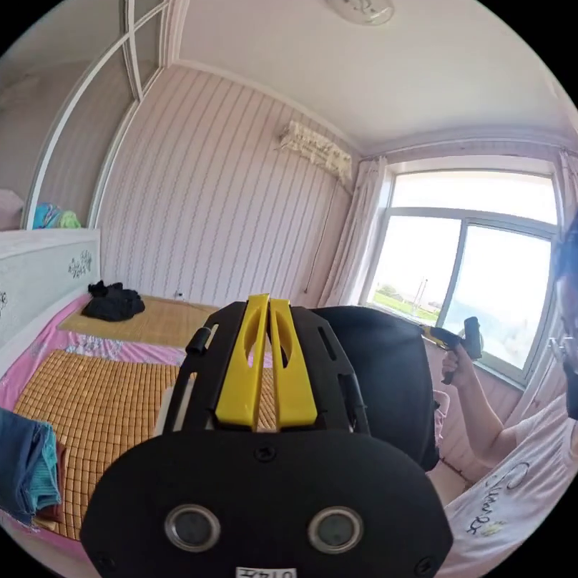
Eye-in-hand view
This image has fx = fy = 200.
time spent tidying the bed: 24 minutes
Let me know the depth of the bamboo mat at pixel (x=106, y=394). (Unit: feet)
1.7

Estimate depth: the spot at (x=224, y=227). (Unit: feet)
6.3

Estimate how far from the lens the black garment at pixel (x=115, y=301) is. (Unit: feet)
3.7

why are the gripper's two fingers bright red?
they aren't red, the gripper's fingers are yellow.

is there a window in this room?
yes, there's a big window on the right side.

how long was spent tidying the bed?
24 minutes

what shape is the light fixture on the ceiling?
round

